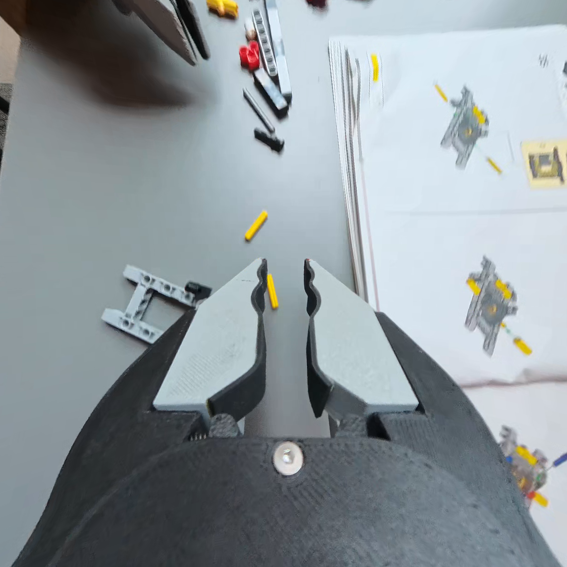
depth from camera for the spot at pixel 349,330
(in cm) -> 8.6
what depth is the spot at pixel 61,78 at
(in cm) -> 19.6
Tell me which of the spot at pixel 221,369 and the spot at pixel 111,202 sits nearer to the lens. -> spot at pixel 221,369
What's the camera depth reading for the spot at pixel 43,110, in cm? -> 19.3
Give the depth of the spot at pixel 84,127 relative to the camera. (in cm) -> 19.2
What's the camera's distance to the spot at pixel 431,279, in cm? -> 17.1
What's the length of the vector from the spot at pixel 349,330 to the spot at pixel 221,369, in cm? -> 4.4
